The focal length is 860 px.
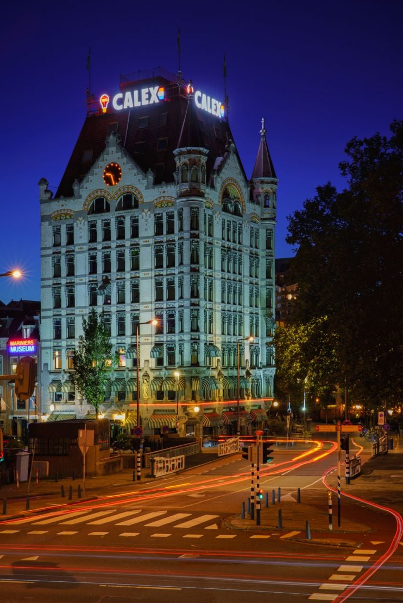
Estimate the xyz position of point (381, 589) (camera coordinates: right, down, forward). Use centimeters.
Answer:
(390, 625, 1861)

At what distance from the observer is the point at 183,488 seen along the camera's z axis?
4373 cm

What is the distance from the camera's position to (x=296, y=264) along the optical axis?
162ft

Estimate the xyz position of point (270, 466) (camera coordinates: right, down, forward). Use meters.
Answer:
(4.49, 10.71, 55.66)

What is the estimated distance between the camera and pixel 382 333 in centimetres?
3971

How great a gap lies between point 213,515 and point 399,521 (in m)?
6.89

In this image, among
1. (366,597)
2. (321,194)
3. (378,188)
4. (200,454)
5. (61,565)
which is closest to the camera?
(366,597)

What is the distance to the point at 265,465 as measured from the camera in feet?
185

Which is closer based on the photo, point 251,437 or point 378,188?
point 378,188

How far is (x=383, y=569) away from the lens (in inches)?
828

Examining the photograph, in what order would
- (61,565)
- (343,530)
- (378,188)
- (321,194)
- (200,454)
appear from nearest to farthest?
(61,565), (343,530), (378,188), (321,194), (200,454)

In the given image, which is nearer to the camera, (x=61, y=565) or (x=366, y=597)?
(x=366, y=597)

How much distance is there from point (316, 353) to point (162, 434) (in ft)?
82.5

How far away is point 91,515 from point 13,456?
64.2ft

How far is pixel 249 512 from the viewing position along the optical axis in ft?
104

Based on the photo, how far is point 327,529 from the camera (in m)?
27.4

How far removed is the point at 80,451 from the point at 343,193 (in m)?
20.7

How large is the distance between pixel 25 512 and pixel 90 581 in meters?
14.6

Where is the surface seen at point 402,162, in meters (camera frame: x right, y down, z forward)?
(9.78, -6.74, 41.78)

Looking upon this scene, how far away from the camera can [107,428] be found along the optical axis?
5168 cm

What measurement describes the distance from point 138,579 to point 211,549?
4.86 metres

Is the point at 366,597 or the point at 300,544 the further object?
the point at 300,544

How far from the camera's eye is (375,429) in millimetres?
79457
